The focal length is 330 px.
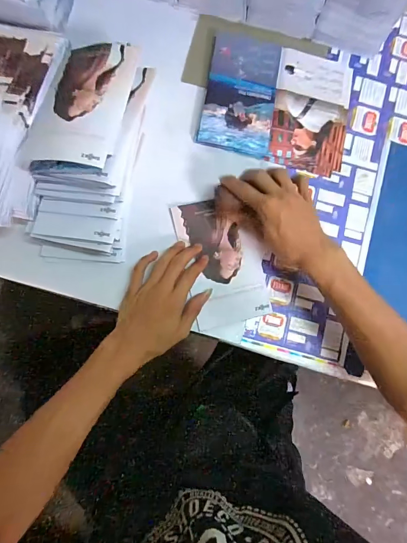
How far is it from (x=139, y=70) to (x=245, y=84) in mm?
158

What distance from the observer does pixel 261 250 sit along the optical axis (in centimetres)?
46.4

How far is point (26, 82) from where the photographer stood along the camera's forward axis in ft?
1.328

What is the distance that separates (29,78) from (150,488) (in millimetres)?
559

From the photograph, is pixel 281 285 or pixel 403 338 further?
pixel 281 285

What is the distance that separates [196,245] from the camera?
45.4 centimetres

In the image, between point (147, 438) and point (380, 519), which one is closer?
point (147, 438)

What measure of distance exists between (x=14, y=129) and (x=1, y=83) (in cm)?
5.7

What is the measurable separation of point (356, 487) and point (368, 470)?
86 millimetres

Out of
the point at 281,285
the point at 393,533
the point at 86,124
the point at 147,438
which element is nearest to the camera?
the point at 86,124

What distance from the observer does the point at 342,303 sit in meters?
0.370

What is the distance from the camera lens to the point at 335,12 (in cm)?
48.0

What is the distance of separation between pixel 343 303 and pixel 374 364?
7.6 cm

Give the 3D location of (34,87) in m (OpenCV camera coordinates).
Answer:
(-0.198, -0.216, 0.408)

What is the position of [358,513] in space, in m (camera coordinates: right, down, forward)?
(0.522, 0.813, 1.085)

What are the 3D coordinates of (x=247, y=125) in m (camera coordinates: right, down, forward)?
(0.065, -0.212, 0.490)

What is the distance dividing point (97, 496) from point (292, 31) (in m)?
0.738

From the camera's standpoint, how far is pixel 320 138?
0.501 m

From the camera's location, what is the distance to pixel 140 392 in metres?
0.520

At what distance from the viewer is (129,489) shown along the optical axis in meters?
0.472

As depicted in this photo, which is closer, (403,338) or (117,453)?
(403,338)

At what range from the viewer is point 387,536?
3.492 feet

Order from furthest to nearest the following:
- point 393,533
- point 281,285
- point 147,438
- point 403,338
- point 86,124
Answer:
point 393,533 > point 147,438 > point 281,285 > point 86,124 > point 403,338
